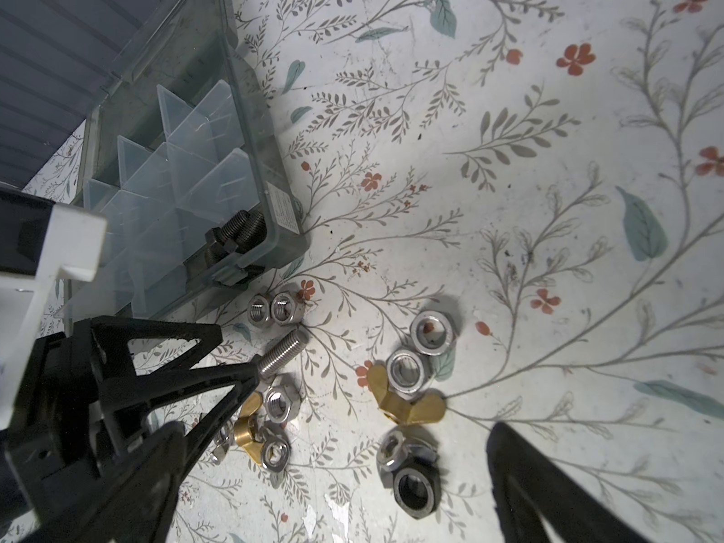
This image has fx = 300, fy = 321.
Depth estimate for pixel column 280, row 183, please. 23.0 centimetres
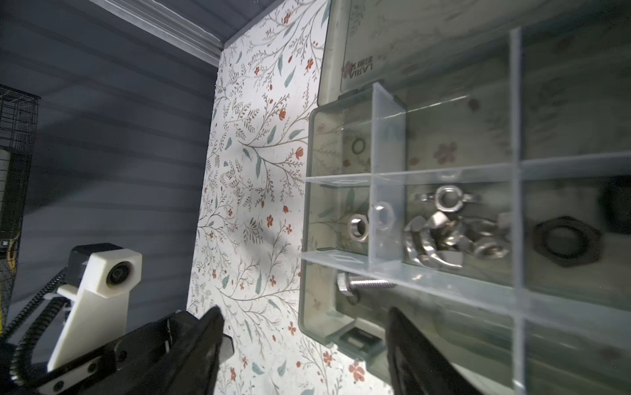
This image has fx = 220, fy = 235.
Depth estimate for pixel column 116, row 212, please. 49.3 centimetres
